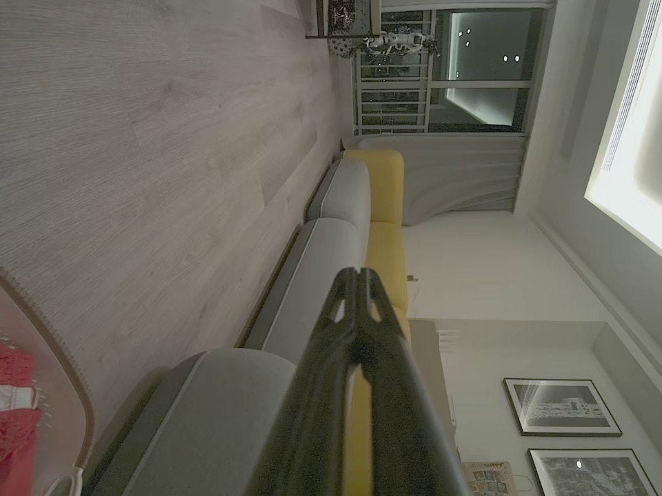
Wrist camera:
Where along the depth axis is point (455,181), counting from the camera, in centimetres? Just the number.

379.9

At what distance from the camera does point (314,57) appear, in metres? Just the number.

2.316

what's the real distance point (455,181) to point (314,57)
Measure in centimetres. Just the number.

223.0

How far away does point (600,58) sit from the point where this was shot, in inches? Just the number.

114.7

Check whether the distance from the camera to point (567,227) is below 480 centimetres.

Yes

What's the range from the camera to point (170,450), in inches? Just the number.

22.7

